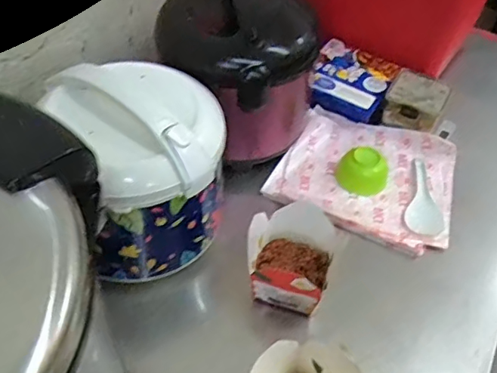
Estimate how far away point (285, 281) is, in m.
0.71
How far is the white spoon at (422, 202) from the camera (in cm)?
90.2
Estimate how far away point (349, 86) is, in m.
1.03
